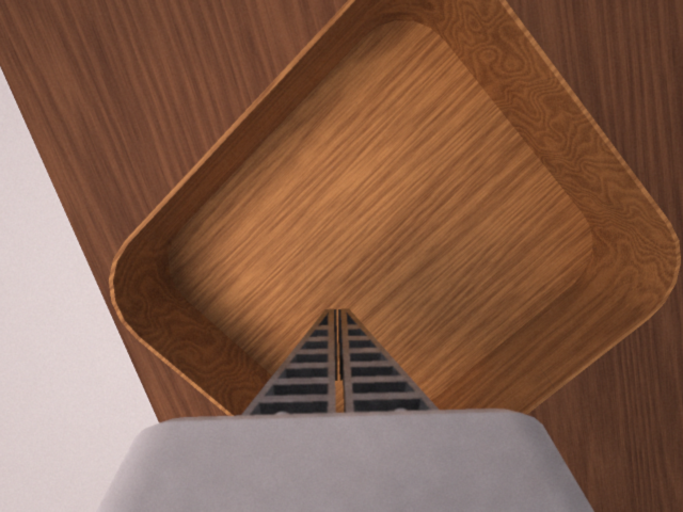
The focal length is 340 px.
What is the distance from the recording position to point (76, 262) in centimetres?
23.5

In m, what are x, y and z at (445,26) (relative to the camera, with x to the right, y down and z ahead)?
(0.060, -0.133, 0.194)

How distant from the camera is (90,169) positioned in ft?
0.724

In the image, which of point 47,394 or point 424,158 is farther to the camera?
point 47,394

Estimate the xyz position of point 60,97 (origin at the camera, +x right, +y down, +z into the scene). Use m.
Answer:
(-0.177, -0.100, 0.211)

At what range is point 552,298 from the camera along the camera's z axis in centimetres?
24.3

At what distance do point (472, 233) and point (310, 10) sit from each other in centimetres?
17.5

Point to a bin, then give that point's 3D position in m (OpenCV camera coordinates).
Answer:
[403, 218], at (0.043, -0.026, 0.229)

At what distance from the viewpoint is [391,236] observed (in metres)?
0.231

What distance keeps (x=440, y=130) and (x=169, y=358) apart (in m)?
0.213

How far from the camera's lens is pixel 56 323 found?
9.59 inches

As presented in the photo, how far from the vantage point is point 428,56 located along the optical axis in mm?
208

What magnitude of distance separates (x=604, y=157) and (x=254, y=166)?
0.198 metres

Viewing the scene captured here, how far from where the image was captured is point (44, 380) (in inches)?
9.94

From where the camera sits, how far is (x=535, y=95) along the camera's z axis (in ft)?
0.586

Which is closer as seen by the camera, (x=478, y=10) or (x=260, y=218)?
(x=478, y=10)

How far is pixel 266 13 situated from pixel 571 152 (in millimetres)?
198
